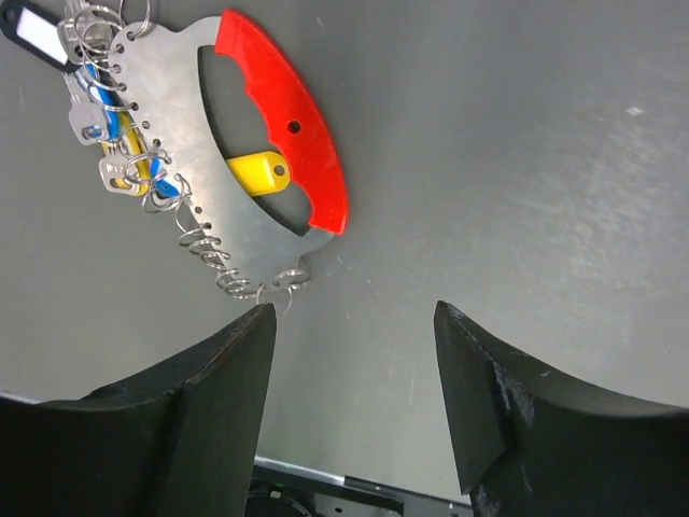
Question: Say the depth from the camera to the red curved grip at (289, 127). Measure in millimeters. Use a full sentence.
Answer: Relative to the camera, the red curved grip at (289, 127) sits at a depth of 209 mm.

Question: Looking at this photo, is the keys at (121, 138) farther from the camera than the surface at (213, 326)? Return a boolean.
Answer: false

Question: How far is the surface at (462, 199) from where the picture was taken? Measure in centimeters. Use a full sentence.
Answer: Measured from the camera, the surface at (462, 199) is 21.4 cm away.

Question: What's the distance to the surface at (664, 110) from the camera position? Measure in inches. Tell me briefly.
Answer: The surface at (664, 110) is at a depth of 7.1 in.

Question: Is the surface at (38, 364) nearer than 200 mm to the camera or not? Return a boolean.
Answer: false

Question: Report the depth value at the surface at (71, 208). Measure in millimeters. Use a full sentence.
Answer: The distance from the camera to the surface at (71, 208) is 263 mm.

